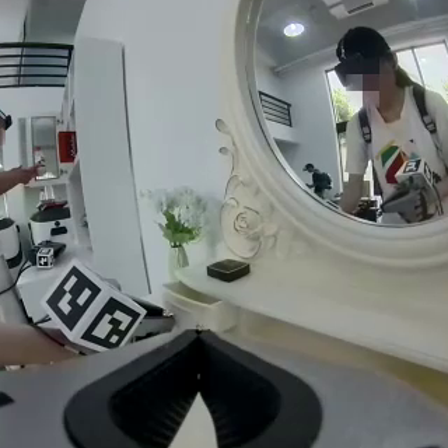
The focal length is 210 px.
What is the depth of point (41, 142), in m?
2.577
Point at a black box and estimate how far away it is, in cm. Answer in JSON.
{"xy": [228, 269], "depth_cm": 38.8}
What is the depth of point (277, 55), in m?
0.335
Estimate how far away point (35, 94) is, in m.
2.309
